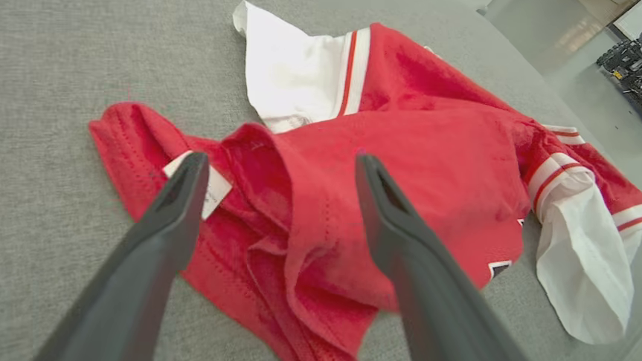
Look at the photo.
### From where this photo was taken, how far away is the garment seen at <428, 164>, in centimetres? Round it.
20 centimetres

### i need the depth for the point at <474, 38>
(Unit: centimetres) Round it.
51 centimetres

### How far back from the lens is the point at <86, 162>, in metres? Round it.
0.15 metres

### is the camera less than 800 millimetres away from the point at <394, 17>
yes

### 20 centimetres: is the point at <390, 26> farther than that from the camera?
yes

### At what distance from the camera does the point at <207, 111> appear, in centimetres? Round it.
20 centimetres

